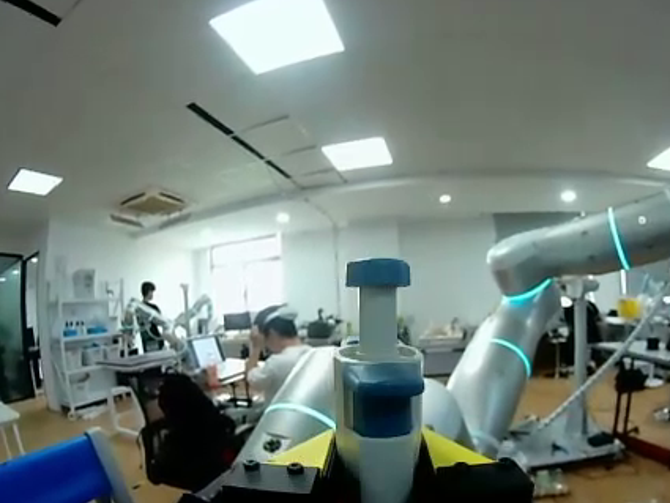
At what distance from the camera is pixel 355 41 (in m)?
1.72

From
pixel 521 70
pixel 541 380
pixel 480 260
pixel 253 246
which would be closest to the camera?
pixel 521 70

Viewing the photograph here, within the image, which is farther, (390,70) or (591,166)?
(591,166)

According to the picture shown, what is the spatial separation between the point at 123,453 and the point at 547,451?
3.35m

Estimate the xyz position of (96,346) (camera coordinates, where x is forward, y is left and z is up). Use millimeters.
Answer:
(3668, 3367, -1114)

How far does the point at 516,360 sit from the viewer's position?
37.4 centimetres

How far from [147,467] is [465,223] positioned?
17.099ft

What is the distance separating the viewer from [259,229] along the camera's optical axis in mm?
5447

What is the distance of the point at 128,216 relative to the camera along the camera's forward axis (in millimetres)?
4117

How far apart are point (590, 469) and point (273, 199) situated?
428.0cm

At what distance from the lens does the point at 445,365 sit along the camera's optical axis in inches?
72.83

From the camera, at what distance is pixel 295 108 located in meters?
2.42

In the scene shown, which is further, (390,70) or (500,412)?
(390,70)

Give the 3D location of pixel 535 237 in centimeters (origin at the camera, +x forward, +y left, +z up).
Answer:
(47.3, -31.9, 3.4)

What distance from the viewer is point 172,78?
1.80 metres

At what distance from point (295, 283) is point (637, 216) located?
548.9 cm

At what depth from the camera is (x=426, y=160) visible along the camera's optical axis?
3437mm

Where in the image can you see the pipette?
(380, 451)
